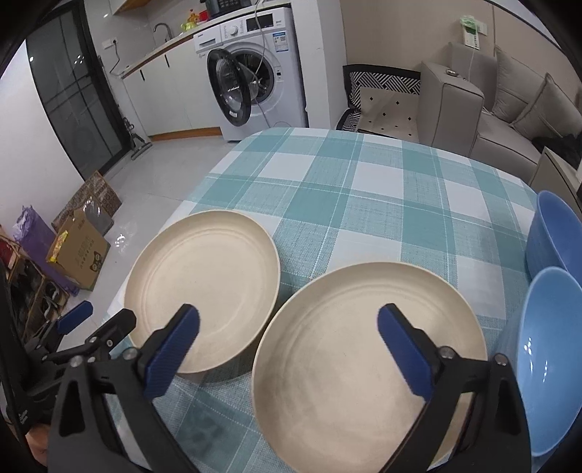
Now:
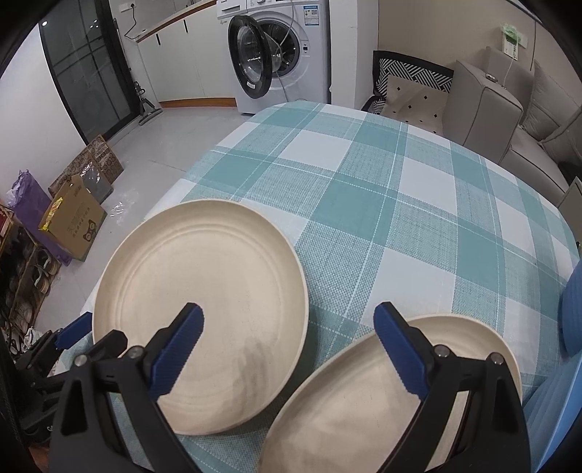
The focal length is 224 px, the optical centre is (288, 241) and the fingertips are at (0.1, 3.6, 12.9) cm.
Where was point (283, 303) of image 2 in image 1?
[265, 272]
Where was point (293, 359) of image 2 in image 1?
[268, 310]
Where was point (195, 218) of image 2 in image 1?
[200, 226]
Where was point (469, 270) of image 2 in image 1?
[415, 237]
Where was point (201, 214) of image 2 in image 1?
[205, 222]
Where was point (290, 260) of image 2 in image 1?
[269, 245]
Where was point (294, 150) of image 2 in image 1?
[270, 169]
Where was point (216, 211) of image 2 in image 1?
[216, 218]
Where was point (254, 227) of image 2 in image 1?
[243, 226]
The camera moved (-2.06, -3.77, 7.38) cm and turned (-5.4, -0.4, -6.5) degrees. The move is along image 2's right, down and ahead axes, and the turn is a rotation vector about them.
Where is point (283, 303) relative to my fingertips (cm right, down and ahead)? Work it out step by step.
In image 1: (265, 272)
Lens distortion: small
With the camera's turn undone = (265, 272) rotated by (5.4, 0.4, 6.5) degrees = (265, 248)
Parallax in y = 248 - 303 = -55 px
Pixels from centre = 248 - 241 = 7 px
Depth = (focal length * move down - pixels from centre * move ahead) / parallax = (224 * (-3.77) - 7 * 7.38) / (-55) = (-844.48 - 51.66) / (-55) = -896.14 / (-55) = 16.3 cm
Right of the camera = (x - centre x) * depth / focal length = (283 - 288) * 16.3 / 224 = -0.4 cm
Down from the camera = (y - centre y) * depth / focal length = (303 - 241) * 16.3 / 224 = 4.5 cm
From the fingertips = (right, down, depth) - fingertips = (-0.4, 4.5, 16.3) - (0.1, 3.6, 12.9) = (-0.5, 0.9, 3.4) cm
Would the fingertips close on that exact spot? no
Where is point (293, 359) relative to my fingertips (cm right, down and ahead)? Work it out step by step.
In image 1: (268, 310)
Lens distortion: too large to triangulate
Depth by eye: about 12.0 cm
Right of the camera: about 0.3 cm
Down from the camera: about 7.0 cm
From the fingertips = (right, down, depth) - fingertips = (0.3, 7.0, 12.0) - (0.1, 3.6, 12.9) = (0.2, 3.4, -0.9) cm
Would the fingertips close on that exact spot? no
